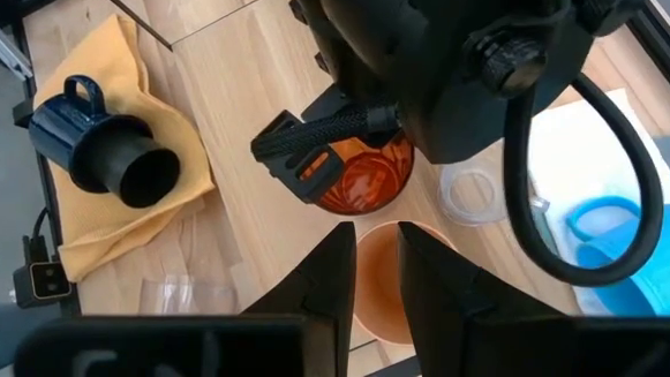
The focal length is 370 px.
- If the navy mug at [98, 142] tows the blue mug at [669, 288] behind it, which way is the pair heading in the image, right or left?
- Left.
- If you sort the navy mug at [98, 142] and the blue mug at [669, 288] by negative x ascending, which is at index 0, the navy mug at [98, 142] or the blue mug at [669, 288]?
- The blue mug.
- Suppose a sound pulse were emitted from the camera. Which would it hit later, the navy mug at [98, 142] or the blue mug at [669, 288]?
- The navy mug.
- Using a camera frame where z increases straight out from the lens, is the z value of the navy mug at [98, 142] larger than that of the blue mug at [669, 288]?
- Yes.
